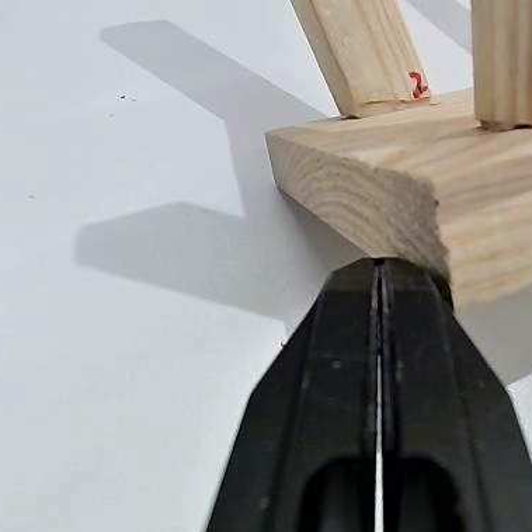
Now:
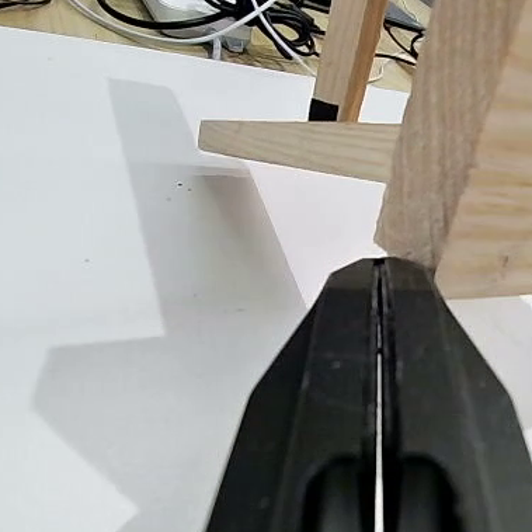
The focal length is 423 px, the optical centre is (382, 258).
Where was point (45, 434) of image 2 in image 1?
[11, 376]
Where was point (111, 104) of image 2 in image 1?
[41, 34]
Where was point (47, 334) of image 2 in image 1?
[0, 279]
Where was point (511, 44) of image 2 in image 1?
moved
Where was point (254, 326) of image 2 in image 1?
[225, 228]
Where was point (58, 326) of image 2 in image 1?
[10, 269]
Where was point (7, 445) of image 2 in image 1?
out of view
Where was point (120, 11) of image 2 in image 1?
out of view
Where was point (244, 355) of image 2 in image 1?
[217, 260]
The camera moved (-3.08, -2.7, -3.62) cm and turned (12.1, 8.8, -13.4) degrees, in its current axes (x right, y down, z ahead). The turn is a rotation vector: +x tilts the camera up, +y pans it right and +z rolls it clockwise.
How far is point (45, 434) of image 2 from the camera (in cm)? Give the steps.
Match in image 1: (11, 376)
Lens distortion: small
Without the rotation = (11, 376) rotated by (-12.1, -8.8, 13.4) degrees = (-193, 386)
Parallax in x = -193 - 45 = -238 px
Pixels from centre = -193 - 382 = -575 px
Depth = (focal length · move right - pixels from centre · move ahead) / parallax = (423 · (-3.08) - (-575) · (-3.62)) / (-238) = (-1302.84 - 2081.5) / (-238) = -3384.34 / (-238) = 14.2 cm
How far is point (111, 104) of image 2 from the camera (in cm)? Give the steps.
Match in image 1: (41, 34)
Lens distortion: small
Without the rotation = (41, 34) rotated by (-12.1, -8.8, 13.4) degrees = (22, 38)
Parallax in x = 22 - 111 = -89 px
Pixels from centre = 22 - 382 = -360 px
Depth = (focal length · move right - pixels from centre · move ahead) / parallax = (423 · (-3.08) - (-360) · (-3.62)) / (-89) = (-1302.84 - 1303.2) / (-89) = -2606.04 / (-89) = 29.3 cm
